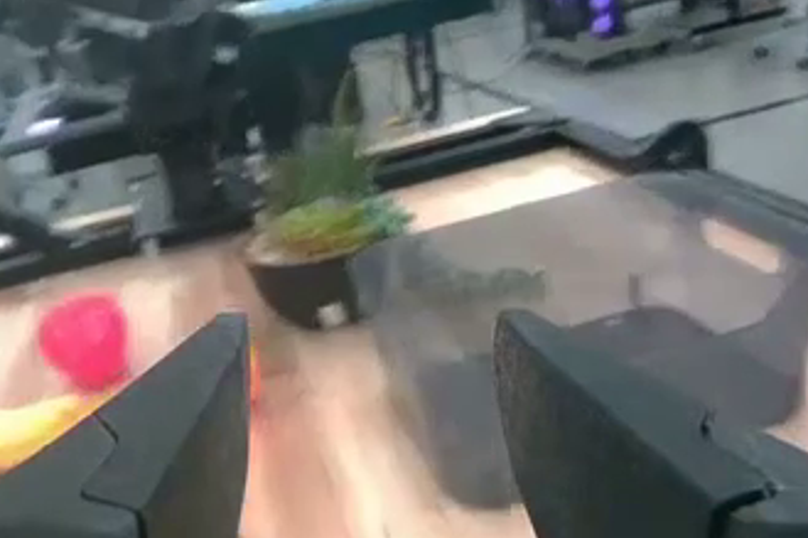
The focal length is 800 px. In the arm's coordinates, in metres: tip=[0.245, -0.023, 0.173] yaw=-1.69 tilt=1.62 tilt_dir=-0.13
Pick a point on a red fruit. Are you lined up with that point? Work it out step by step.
Red fruit: pixel (84, 335)
Spot straight below the gripper: below the picture
Error right in the picture ≈ -0.170 m
Error up in the picture ≈ 0.353 m
Picture right, in the arm's axes = (cos(yaw), sin(yaw)) = (cos(-1.69), sin(-1.69)) = (-0.119, -0.993)
Picture up, in the arm's axes = (-sin(yaw), cos(yaw)) = (0.993, -0.119)
Move = error right * picture right + error up * picture up = -0.170 * (-0.119, -0.993) + 0.353 * (0.993, -0.119) = (0.371, 0.127) m
New position = tip + move = (0.245, -0.023) + (0.371, 0.127) = (0.616, 0.104) m
Length of the move = sqrt(0.371^2 + 0.127^2) = 0.392 m
Lined up (within 0.02 m)? 0.392 >= 0.02, so no
